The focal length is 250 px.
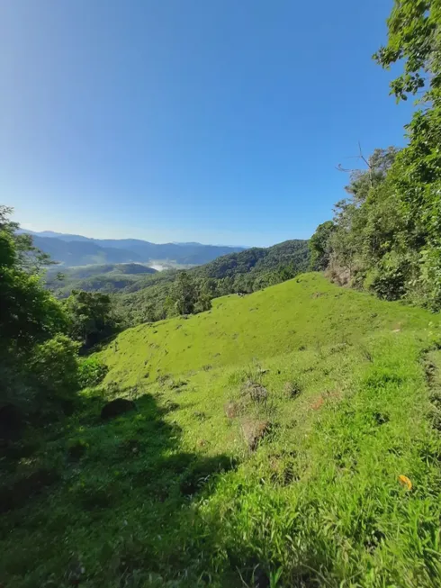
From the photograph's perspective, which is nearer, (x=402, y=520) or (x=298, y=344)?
(x=402, y=520)

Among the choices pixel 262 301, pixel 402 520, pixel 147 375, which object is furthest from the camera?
pixel 262 301

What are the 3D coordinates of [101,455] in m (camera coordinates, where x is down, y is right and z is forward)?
(6.29, -4.66, 9.92)

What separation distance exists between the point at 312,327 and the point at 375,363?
969 inches

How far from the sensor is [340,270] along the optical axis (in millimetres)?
48125

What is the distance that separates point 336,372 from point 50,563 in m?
11.8

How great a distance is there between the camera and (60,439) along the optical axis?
41.5 feet

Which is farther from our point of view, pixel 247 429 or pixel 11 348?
pixel 11 348

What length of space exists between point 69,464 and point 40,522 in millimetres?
3944

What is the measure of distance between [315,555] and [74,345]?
90.9ft

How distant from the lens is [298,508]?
15.3 feet

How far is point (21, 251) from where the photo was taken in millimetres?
25547

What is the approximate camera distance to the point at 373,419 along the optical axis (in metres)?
7.12

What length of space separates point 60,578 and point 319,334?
32.5m

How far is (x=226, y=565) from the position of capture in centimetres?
383

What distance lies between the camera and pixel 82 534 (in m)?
5.32

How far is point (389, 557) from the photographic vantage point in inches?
134

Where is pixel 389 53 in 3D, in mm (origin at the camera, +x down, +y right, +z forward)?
(-4751, 3336, 5023)

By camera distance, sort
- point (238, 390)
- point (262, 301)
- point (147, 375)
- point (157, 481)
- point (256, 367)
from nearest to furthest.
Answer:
point (157, 481)
point (238, 390)
point (256, 367)
point (147, 375)
point (262, 301)

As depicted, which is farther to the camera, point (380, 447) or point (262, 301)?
point (262, 301)

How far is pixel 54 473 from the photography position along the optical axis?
8.40 meters

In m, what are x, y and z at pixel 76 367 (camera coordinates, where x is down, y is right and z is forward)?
(7.33, -14.35, 25.23)

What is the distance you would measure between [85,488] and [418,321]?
31.4 m
